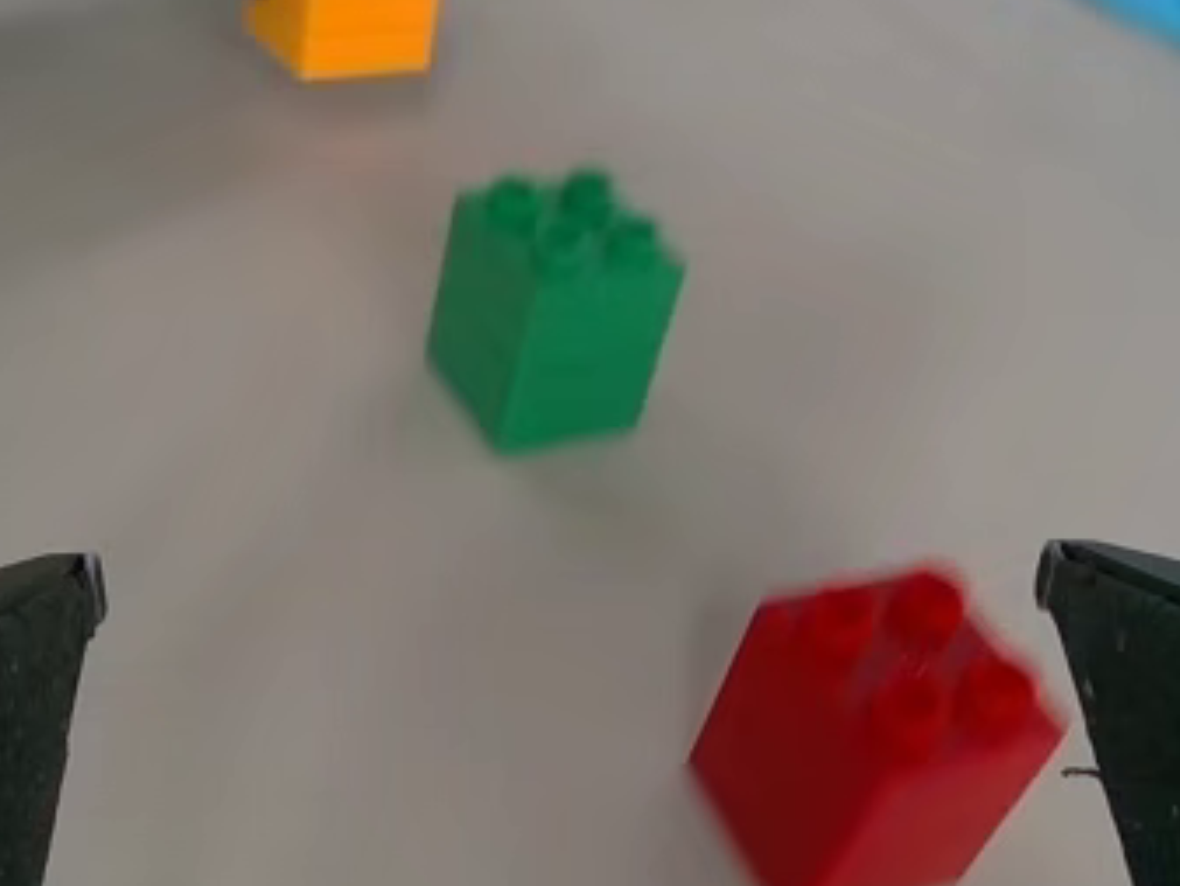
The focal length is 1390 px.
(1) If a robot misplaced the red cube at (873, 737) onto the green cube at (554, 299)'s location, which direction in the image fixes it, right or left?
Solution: right
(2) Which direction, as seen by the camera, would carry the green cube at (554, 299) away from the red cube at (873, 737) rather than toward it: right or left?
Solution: left
